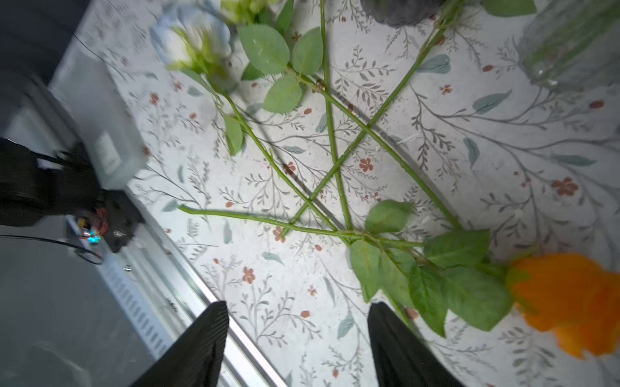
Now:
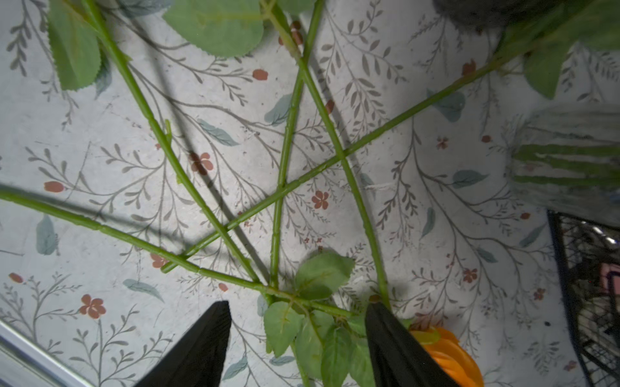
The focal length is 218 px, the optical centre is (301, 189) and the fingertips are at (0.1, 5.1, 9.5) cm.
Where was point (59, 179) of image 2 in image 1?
[230, 200]
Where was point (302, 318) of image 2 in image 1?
[379, 253]
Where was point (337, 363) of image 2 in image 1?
[430, 297]
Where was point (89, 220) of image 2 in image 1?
[243, 214]
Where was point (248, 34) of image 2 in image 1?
[295, 94]
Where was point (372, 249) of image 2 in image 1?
[424, 189]
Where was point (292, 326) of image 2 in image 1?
[375, 266]
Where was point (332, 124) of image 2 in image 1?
[354, 116]
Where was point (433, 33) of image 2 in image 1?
[400, 38]
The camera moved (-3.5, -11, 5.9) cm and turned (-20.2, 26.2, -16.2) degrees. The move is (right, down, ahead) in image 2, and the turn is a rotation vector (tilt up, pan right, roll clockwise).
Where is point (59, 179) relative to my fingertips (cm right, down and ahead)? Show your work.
In image 1: (230, 200)
Lens distortion: small
Without the rotation = (230, 200) rotated by (20.2, -26.2, 16.2) degrees = (90, 62)
Disparity in y = 62 − 179 = -117 px
Pixels from centre = 62 − 189 = -127 px
Depth = (focal length × move down − pixels from centre × move ahead) ÷ disparity = (218 × (-11) − (-127) × 5.9) ÷ (-117) = (-2398 − (-749.3)) ÷ (-117) = -1648.7 ÷ (-117) = 14.1 cm
Right of the camera = (x − centre x) × depth ÷ focal length = (59 − 301) × 14.1 ÷ 218 = -15.7 cm
Down from the camera = (y − centre y) × depth ÷ focal length = (179 − 189) × 14.1 ÷ 218 = -0.6 cm
From the fingertips = (right, down, depth) − fingertips = (-15.7, -0.6, 14.1) − (0.1, 5.1, 9.5) = (-15.8, -5.7, 4.6) cm
Is that point where the fingertips would close? no
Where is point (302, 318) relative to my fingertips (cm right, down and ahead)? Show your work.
In image 1: (379, 253)
Lens distortion: small
Without the rotation = (379, 253) rotated by (20.2, -26.2, 16.2) degrees = (267, 177)
Disparity in y = 177 − 318 = -141 px
Pixels from centre = 177 − 189 = -12 px
Depth = (focal length × move down − pixels from centre × move ahead) ÷ disparity = (218 × (-11) − (-12) × 5.9) ÷ (-141) = (-2398 − (-70.8)) ÷ (-141) = -2327.2 ÷ (-141) = 16.5 cm
Right of the camera ≈ 0.1 cm
Down from the camera ≈ 9.2 cm
From the fingertips = (right, down, depth) − fingertips = (0.1, 9.2, 16.5) − (0.1, 5.1, 9.5) = (0.0, 4.1, 7.0) cm
Is that point where the fingertips would close? no
